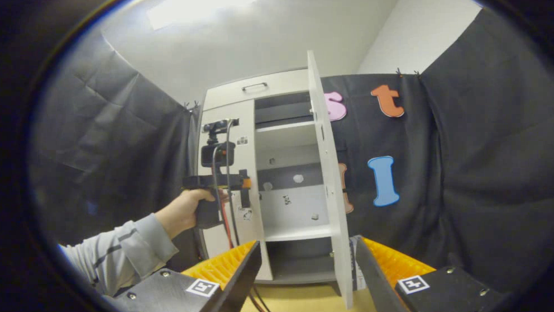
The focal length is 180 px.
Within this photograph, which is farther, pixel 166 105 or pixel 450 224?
pixel 166 105

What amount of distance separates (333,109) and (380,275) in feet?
3.428

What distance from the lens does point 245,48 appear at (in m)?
1.728

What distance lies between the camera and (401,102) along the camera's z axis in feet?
2.925

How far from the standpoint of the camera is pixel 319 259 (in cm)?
72.2

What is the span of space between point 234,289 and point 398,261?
0.356 ft

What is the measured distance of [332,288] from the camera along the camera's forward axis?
52.0 cm

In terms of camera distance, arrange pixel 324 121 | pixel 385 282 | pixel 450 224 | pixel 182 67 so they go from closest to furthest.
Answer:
pixel 385 282, pixel 324 121, pixel 450 224, pixel 182 67

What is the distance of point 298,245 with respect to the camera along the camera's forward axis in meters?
0.795

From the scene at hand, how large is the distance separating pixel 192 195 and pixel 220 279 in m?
0.252

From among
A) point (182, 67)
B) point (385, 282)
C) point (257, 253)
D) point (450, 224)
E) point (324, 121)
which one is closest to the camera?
point (385, 282)

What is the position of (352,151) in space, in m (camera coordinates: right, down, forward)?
(0.406, -0.033, 0.903)

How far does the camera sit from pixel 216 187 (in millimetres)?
337

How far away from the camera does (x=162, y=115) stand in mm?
1073

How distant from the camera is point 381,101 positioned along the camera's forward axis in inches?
36.44

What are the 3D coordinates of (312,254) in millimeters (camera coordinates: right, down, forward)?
(161, 563, 766)

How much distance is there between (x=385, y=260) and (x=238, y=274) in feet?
0.337

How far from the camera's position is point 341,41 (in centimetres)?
169.8

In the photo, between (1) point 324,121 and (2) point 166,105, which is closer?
(1) point 324,121

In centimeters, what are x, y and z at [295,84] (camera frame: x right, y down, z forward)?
(6.0, -31.4, 63.7)

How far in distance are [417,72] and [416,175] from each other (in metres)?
0.904

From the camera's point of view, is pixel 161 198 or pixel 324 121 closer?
pixel 324 121

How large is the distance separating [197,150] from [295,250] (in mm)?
707
